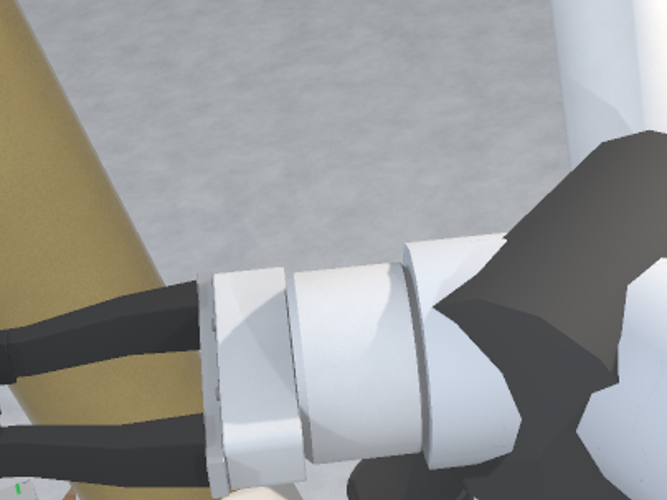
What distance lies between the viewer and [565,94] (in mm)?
705

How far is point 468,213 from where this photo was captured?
2.485 m

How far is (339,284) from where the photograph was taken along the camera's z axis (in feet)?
1.795

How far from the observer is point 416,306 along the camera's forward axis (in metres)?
0.541

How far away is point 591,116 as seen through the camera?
2.279 ft

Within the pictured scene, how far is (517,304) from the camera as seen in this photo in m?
0.507

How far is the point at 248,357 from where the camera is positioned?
1.814 ft
